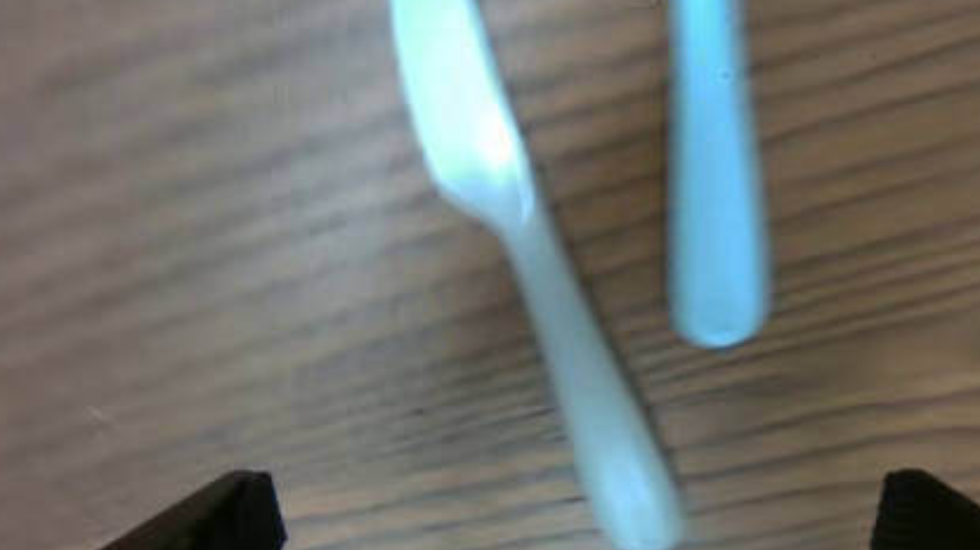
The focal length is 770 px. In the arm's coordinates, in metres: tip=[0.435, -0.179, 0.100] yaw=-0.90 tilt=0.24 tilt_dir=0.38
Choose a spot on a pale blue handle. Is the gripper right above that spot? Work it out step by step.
Pale blue handle: at (719, 213)
Spot straight below the gripper: (541, 290)
Gap right in the picture ≈ 0.042 m
Gap up in the picture ≈ 0.020 m
Picture right, in the arm's axes = (cos(yaw), sin(yaw)) = (cos(-0.90), sin(-0.90)) = (0.622, -0.783)
Picture up, in the arm's axes = (-sin(yaw), cos(yaw)) = (0.783, 0.622)
Move = gap right · picture right + gap up · picture up = 0.042 · (0.622, -0.783) + 0.020 · (0.783, 0.622) = (0.042, -0.020) m
Target = tip + move = (0.435, -0.179) + (0.042, -0.020) = (0.477, -0.199) m
Distance to move = √(0.042² + (-0.020)²) = 0.047 m
Lined up (within 0.02 m)? 0.047 ≥ 0.02, so no
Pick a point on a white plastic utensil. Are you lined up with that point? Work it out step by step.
White plastic utensil: at (456, 95)
Spot straight below the gripper: (541, 290)
Gap right in the picture ≈ -0.019 m
Gap up in the picture ≈ 0.047 m
Picture right, in the arm's axes = (cos(yaw), sin(yaw)) = (cos(-0.90), sin(-0.90)) = (0.622, -0.783)
Picture up, in the arm's axes = (-sin(yaw), cos(yaw)) = (0.783, 0.622)
Move = gap right · picture right + gap up · picture up = -0.019 · (0.622, -0.783) + 0.047 · (0.783, 0.622) = (0.025, 0.044) m
Target = tip + move = (0.435, -0.179) + (0.025, 0.044) = (0.460, -0.135) m
Distance to move = √(0.025² + 0.044²) = 0.051 m
Lined up (within 0.02 m)? 0.051 ≥ 0.02, so no
